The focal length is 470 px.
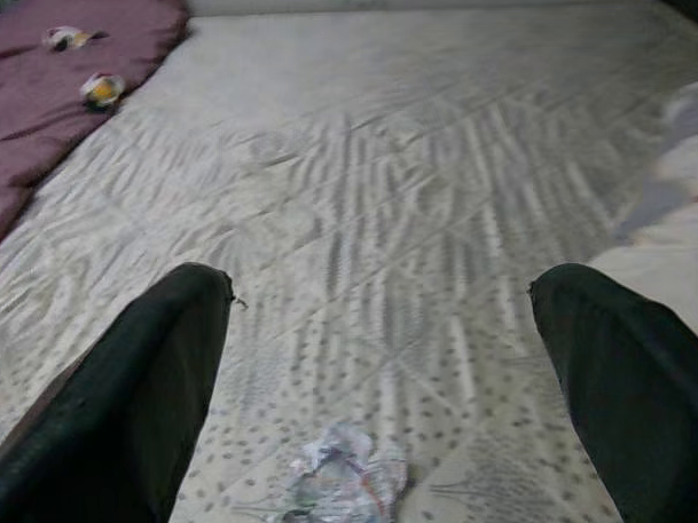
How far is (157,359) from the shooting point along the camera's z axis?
67 mm

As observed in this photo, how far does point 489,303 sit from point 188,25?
1057mm

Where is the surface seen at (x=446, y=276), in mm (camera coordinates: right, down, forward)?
(109, 17, 525)

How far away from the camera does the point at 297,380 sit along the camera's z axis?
0.438 meters

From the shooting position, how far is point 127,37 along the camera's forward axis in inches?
40.89

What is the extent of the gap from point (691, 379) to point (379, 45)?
1.084 metres

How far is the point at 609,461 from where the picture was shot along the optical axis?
79 mm

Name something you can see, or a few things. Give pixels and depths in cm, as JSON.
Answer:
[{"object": "small crumpled white paper wad", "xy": [340, 482], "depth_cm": 34.5}]

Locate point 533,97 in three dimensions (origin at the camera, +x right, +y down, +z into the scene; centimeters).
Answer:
(32.8, -29.1, 82.4)

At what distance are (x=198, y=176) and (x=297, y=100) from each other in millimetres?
269

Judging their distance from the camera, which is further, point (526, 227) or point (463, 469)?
point (526, 227)

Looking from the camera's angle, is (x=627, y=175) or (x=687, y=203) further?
(x=627, y=175)

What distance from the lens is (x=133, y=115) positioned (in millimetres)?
856

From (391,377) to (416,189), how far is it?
301 mm

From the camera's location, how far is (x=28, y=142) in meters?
0.753

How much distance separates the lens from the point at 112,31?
1053 millimetres

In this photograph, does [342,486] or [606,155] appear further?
[606,155]

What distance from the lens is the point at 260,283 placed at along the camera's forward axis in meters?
0.533
